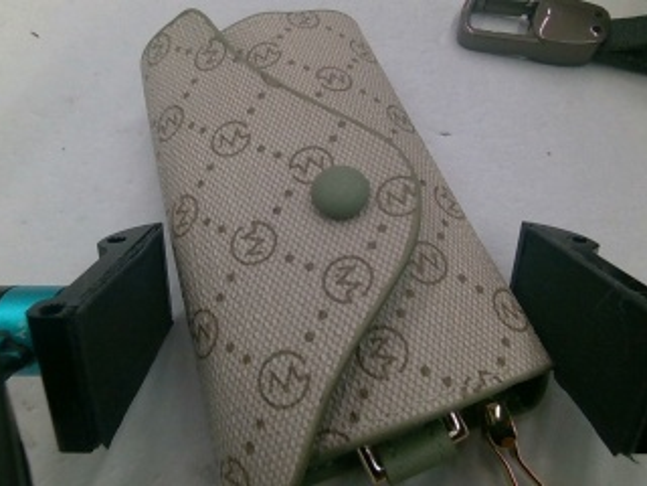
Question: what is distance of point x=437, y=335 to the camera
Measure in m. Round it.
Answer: 0.07 m.

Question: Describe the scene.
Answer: A beige patterned pouch with a green snap button lies on a white surface between two black gripper jaws. Metal hardware shows at its lower end. A dark metal clasp on a black strap is at the top right.

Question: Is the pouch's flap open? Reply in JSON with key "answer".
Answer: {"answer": "no"}

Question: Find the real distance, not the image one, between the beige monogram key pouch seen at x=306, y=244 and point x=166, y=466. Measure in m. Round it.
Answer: 0.05 m.

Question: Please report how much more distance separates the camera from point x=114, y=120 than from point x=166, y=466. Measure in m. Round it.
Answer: 0.04 m.

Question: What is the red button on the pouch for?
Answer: The button is green, not red, and it appears to be a snap that holds the flap closed.

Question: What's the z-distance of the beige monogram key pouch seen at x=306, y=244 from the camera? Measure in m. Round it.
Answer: 0.07 m.

